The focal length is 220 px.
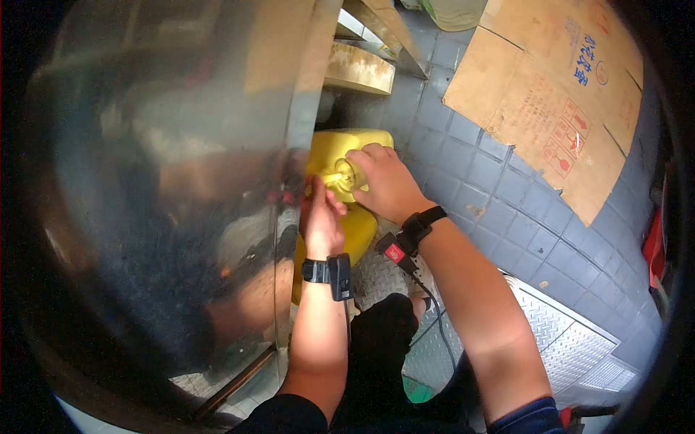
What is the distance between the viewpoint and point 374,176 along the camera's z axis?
32.8cm

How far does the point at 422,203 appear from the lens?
32.0 cm

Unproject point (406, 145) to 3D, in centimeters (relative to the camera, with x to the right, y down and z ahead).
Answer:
(19.1, -20.0, 61.9)

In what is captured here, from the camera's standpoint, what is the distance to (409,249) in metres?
0.309

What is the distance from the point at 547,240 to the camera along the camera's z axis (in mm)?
461

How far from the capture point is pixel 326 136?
1.501 ft

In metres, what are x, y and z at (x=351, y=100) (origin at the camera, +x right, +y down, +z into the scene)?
(0.032, -0.359, 0.648)

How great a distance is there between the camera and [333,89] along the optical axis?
26.13 inches

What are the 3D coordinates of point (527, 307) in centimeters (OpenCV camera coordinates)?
(66.9, 33.9, 53.4)

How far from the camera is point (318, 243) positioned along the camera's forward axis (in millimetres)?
343

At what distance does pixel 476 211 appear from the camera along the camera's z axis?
577 mm

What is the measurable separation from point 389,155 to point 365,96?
381 mm

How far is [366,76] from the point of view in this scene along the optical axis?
379mm

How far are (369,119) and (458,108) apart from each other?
0.278 m
